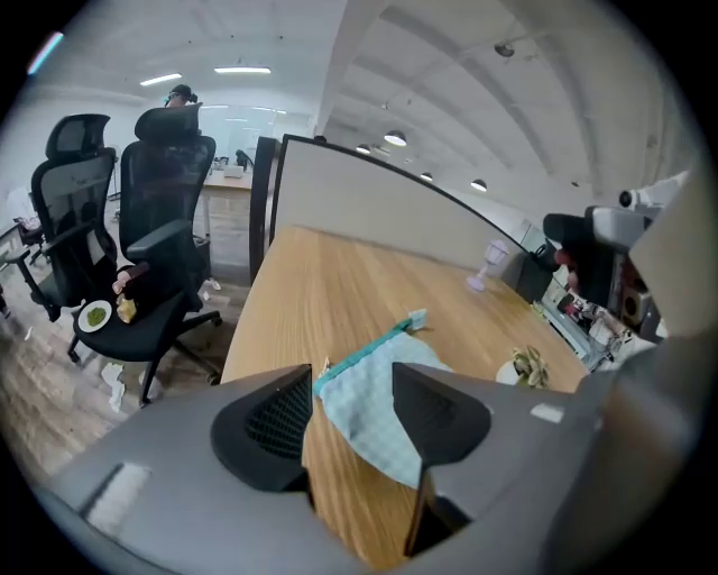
Of point column 319, row 435 and point column 332, row 367, the one sitting further away is point column 332, row 367.
Of point column 374, row 207 and point column 250, row 153, the more remote from the camera is point column 250, row 153.
Along the camera's viewing axis, point column 324, row 174 is 16 inches out.
